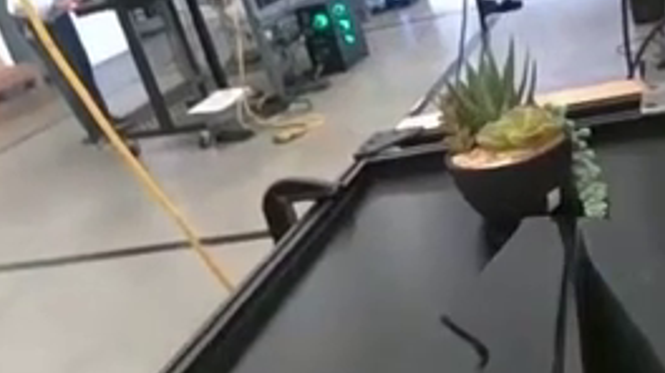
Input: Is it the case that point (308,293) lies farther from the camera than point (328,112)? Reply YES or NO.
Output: NO
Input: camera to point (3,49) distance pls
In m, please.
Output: Point (3,49) sits about 5.87 meters away.
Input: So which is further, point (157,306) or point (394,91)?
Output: My answer is point (394,91).
